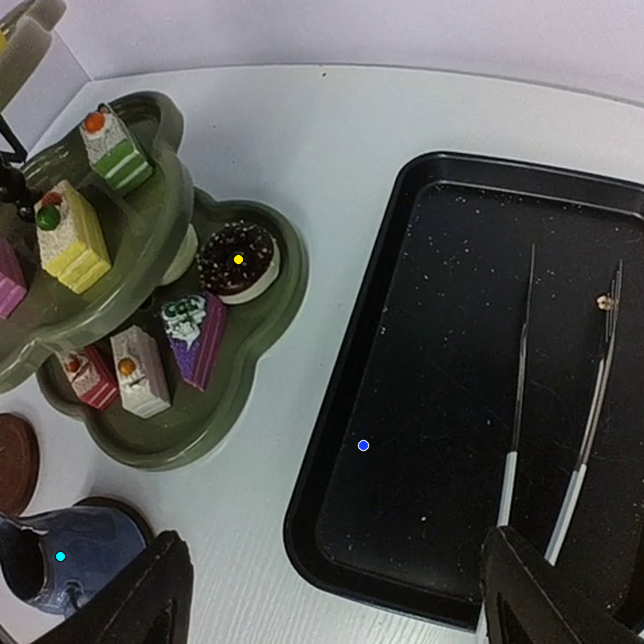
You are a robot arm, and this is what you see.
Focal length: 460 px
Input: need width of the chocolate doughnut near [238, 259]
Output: 66 mm
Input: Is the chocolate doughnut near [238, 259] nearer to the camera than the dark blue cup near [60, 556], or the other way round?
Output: the dark blue cup
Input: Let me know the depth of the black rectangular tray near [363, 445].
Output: 302 mm
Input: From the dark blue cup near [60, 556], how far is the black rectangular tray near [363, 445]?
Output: 212 mm
